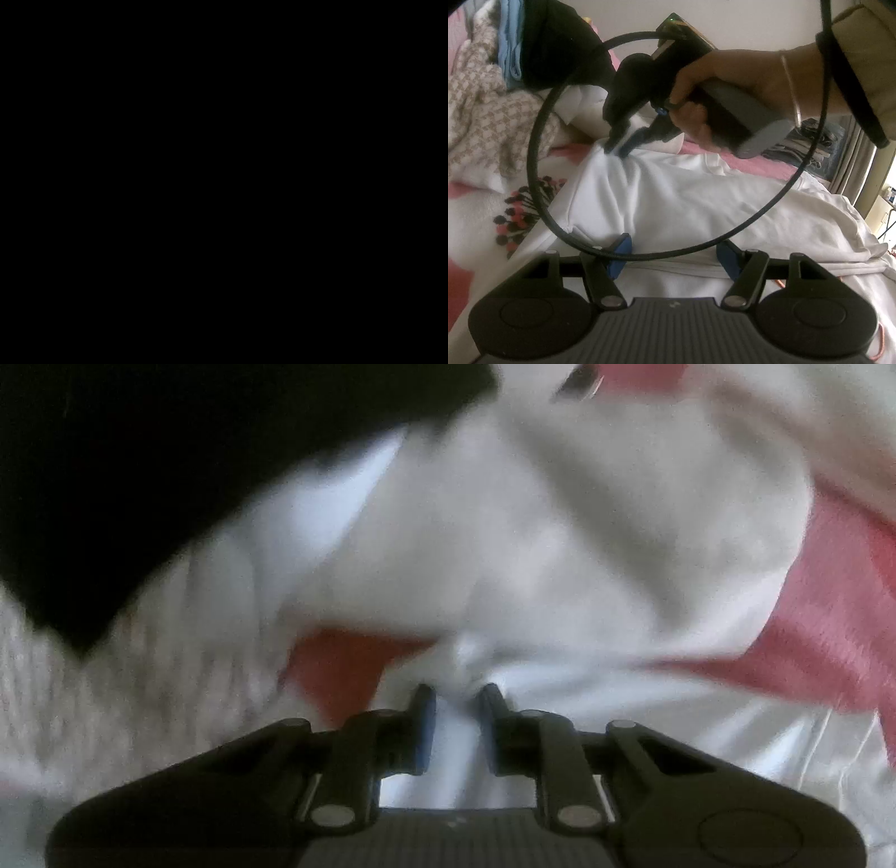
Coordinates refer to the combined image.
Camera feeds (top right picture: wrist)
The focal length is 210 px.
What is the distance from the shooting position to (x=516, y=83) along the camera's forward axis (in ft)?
0.514

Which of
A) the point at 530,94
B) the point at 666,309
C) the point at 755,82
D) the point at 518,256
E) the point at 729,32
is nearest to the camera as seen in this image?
the point at 666,309

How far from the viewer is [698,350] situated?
4.1 cm

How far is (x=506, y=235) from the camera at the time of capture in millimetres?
121

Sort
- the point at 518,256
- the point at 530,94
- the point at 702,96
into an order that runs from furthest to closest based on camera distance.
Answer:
the point at 530,94, the point at 702,96, the point at 518,256

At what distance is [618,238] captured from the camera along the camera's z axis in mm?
147

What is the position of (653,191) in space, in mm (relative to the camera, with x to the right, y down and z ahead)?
(-19, 1, 204)

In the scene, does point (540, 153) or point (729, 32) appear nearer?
point (540, 153)

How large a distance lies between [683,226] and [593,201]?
7.7 centimetres

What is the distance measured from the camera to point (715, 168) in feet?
1.051

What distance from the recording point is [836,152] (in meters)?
1.106

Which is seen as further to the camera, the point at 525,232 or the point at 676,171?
the point at 676,171

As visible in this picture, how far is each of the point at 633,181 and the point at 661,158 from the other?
105 mm

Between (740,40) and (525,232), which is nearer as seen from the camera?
(525,232)

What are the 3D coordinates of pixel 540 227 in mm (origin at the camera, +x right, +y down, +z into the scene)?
(-85, 24, 114)

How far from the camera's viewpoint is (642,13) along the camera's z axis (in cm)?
108.2

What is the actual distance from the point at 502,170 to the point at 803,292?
0.786 feet

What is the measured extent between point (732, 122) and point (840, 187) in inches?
59.14

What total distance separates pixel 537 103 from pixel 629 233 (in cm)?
16.0

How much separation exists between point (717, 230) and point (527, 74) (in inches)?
10.01

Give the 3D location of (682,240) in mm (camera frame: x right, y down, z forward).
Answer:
(7, 39, 159)

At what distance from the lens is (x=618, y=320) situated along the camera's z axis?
5.1 cm

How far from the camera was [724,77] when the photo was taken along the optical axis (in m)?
0.125
